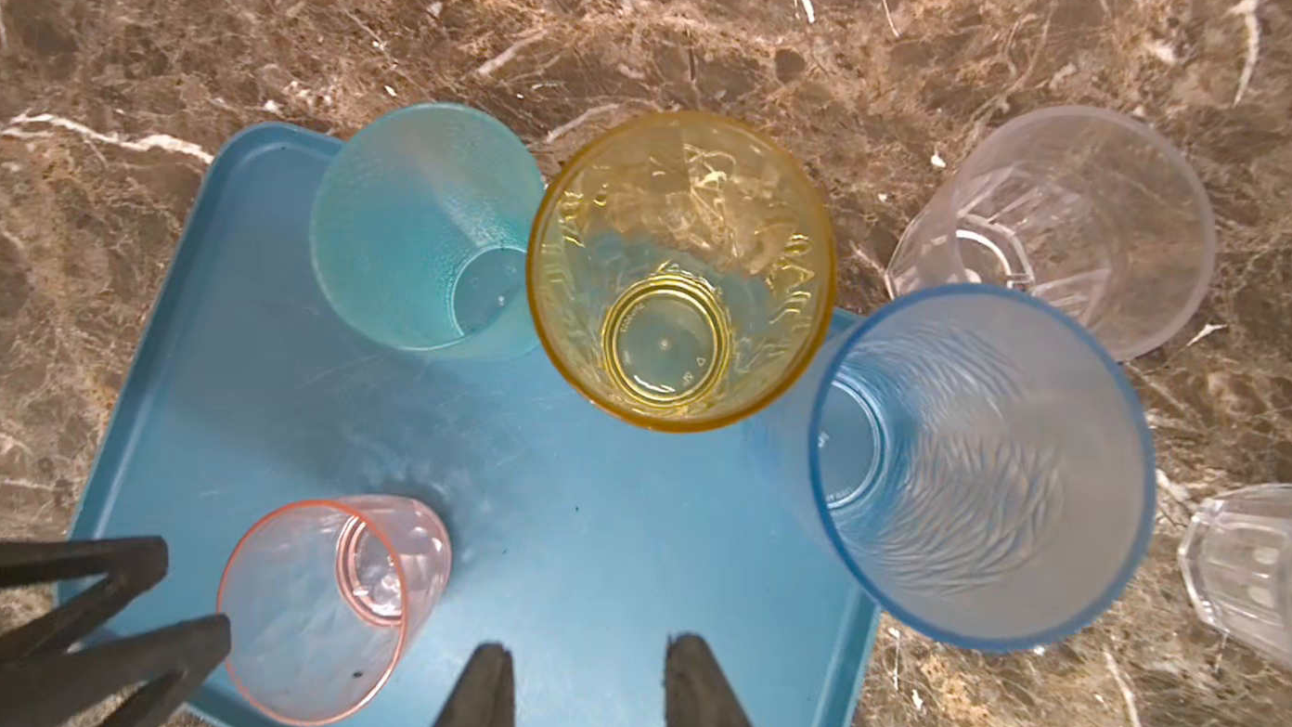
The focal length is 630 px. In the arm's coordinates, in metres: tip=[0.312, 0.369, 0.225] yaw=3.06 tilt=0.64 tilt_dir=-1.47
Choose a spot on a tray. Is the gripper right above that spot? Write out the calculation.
Tray: at (619, 533)
Spot straight below the gripper: (646, 505)
Error right in the picture ≈ -0.013 m
Error up in the picture ≈ -0.012 m
Picture right, in the arm's axes = (cos(yaw), sin(yaw)) = (cos(3.06), sin(3.06)) = (-0.997, 0.082)
Picture up, in the arm's axes = (-sin(yaw), cos(yaw)) = (-0.082, -0.997)
Move = error right × picture right + error up × picture up = -0.013 × (-0.997, 0.082) + (-0.012) × (-0.082, -0.997) = (0.014, 0.011) m
Target = tip + move = (0.312, 0.369) + (0.014, 0.011) = (0.326, 0.380) m
Distance to move = √(0.014² + 0.011²) = 0.018 m
Lined up (within 0.02 m)? 0.018 < 0.02, so yes
